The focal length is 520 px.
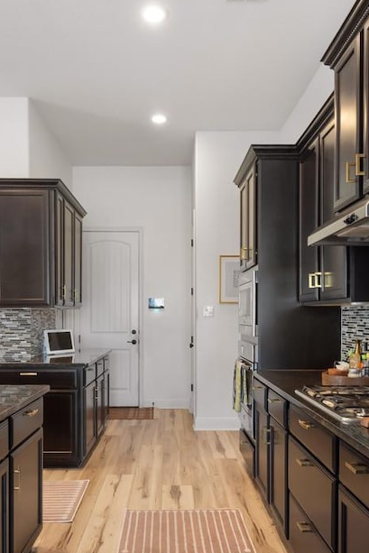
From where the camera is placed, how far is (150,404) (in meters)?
6.86

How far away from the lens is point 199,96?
197 inches

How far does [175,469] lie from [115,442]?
42.8 inches

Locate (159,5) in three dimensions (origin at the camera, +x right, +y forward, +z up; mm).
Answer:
(-164, 3561, 1715)

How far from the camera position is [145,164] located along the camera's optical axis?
707cm

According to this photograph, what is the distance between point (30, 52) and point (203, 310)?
296cm

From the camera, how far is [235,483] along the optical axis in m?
3.85

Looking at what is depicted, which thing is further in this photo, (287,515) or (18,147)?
(18,147)

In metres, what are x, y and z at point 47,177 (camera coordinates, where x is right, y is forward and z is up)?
(-1.47, 5.73, 1.05)

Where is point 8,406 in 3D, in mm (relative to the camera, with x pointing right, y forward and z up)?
(-740, 2138, -546)

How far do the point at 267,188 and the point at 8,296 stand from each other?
7.82ft

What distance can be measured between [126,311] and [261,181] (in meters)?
3.49

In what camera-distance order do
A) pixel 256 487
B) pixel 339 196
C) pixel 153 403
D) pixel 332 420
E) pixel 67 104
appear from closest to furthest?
pixel 332 420 → pixel 339 196 → pixel 256 487 → pixel 67 104 → pixel 153 403

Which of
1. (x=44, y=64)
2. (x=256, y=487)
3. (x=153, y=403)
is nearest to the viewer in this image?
(x=256, y=487)

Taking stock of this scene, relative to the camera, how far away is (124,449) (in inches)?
190

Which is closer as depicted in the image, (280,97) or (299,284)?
(299,284)

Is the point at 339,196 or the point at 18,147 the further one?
the point at 18,147

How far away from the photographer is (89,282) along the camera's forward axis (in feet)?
22.9

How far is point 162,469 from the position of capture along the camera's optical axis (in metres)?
4.20

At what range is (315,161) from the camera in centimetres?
356

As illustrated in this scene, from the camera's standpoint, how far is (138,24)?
12.4ft

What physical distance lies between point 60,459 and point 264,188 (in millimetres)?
2695

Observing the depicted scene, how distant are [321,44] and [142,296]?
3824mm
